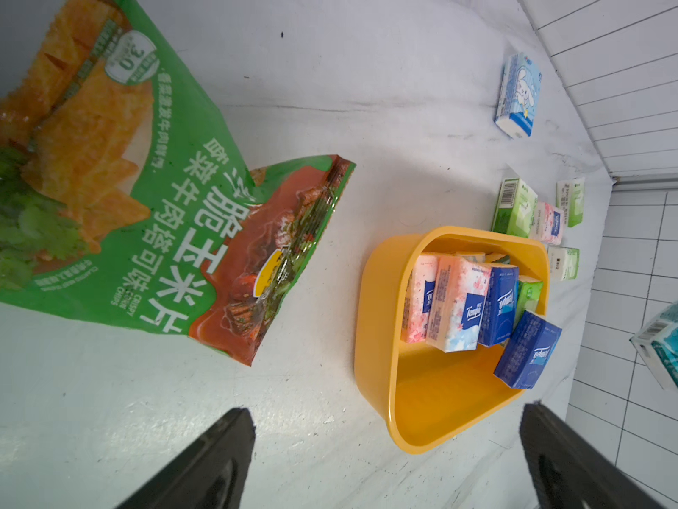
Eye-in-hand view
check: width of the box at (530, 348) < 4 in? yes
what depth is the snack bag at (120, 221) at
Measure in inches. 4.4 in
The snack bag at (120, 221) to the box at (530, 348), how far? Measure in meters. 0.322 m
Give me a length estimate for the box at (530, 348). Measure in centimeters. 7.3 cm
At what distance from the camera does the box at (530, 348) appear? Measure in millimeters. 286 mm
